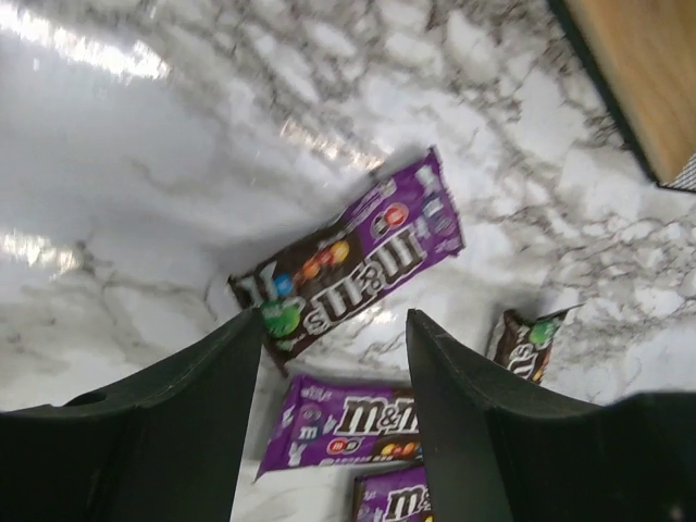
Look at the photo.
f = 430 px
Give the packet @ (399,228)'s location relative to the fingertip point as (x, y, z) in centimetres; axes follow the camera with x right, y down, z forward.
3.1, -3.7, 6.3
